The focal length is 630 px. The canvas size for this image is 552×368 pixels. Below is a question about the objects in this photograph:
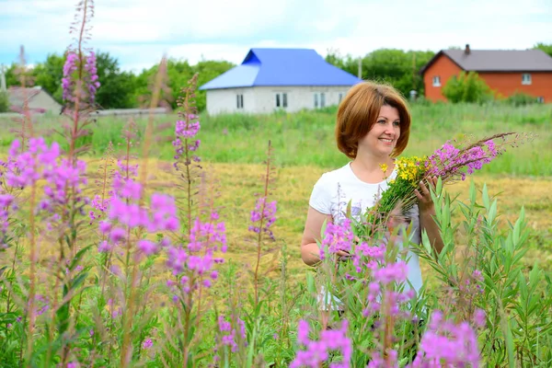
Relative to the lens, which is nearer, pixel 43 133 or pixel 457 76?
pixel 43 133

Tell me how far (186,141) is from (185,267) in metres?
0.65

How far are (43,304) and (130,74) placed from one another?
190 feet

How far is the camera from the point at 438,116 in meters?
27.4

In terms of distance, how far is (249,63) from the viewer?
159 feet

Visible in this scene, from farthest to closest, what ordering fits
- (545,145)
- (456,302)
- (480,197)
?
1. (545,145)
2. (480,197)
3. (456,302)

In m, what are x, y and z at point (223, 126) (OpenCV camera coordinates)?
(-2.00, -2.18, 23.92)

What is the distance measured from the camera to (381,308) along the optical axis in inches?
69.4

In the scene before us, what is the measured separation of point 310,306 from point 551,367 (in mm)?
927

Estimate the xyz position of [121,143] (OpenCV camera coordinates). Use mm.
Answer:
(-702, -182, 2875)

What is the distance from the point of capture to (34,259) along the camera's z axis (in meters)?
1.51

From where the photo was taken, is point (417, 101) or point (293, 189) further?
point (417, 101)

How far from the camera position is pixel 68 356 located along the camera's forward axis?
4.96ft

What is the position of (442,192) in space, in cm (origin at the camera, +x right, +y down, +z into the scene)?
(73, 4, 276)

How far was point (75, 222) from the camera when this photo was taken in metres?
1.55

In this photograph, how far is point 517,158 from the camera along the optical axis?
1354 cm

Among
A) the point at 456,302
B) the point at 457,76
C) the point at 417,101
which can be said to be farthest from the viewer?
the point at 457,76

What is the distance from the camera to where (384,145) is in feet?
11.8

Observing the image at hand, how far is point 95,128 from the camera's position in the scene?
2088 centimetres

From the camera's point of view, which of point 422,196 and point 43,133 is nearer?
point 43,133

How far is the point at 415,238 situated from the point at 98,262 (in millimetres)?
1686

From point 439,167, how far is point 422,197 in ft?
0.57

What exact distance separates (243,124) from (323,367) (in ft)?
73.6
